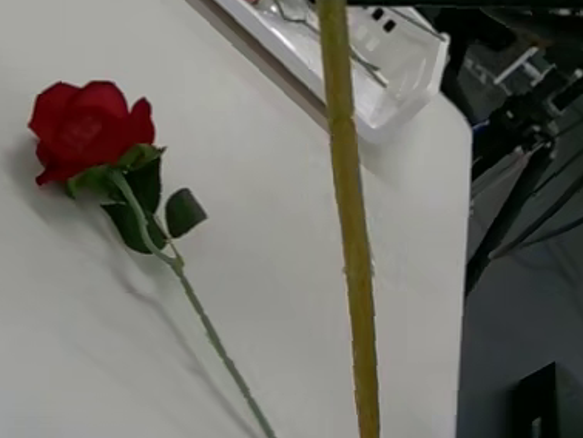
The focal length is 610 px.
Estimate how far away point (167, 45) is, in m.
0.62
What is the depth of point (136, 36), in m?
0.59
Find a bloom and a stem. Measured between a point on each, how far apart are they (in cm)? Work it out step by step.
Bloom: at (70, 128), depth ≈ 39.9 cm
Stem: at (178, 262), depth ≈ 41.7 cm
Difference in the image plane ≈ 11.3 cm
Depth difference = 41.7 − 39.9 = 1.8 cm
Straight-line distance = √(difference in the image plane² + depth difference²) = √(11.3² + 1.8²) = 11.4 cm
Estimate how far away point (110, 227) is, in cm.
43.3
